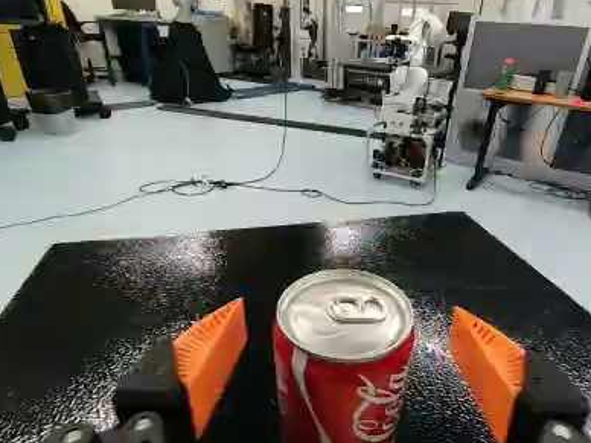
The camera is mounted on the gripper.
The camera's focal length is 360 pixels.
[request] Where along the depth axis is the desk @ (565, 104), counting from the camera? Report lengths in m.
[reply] 2.224m
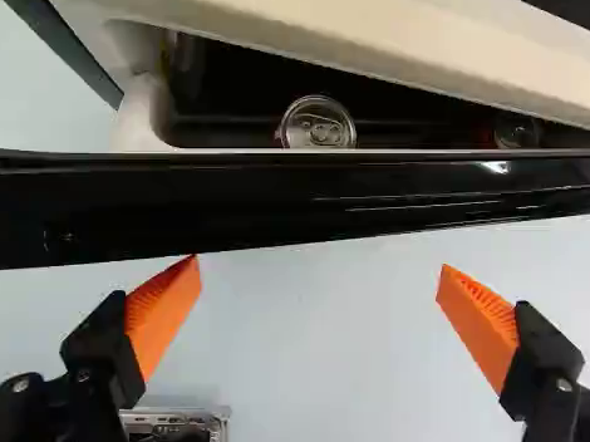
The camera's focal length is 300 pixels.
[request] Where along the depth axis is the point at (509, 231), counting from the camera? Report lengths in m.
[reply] 1.123m
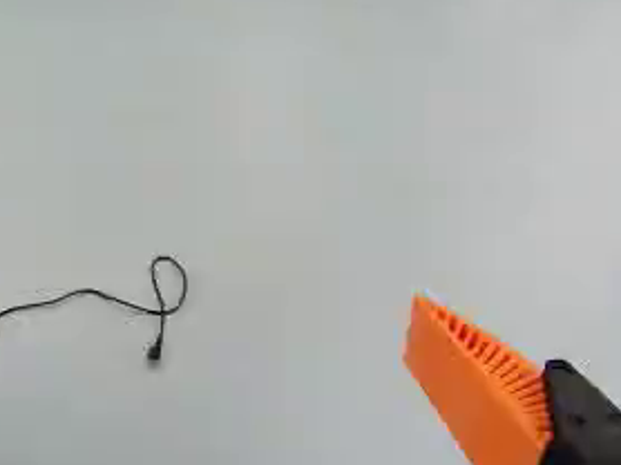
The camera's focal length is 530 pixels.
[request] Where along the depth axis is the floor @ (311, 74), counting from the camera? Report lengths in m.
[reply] 1.999m
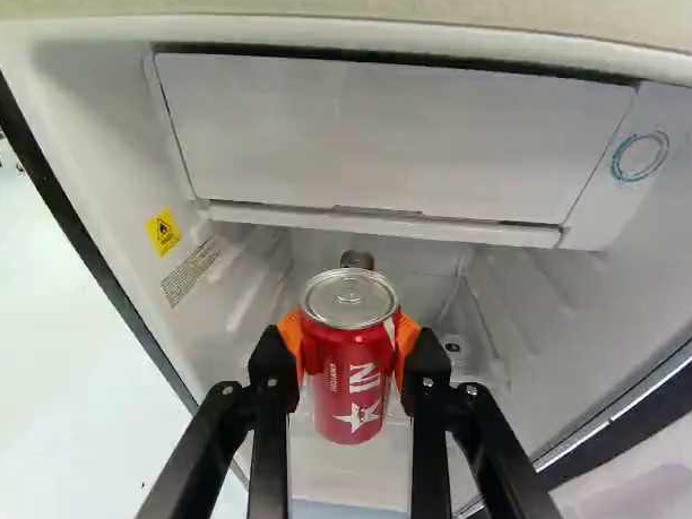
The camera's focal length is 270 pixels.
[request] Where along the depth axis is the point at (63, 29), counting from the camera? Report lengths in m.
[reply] 0.127m
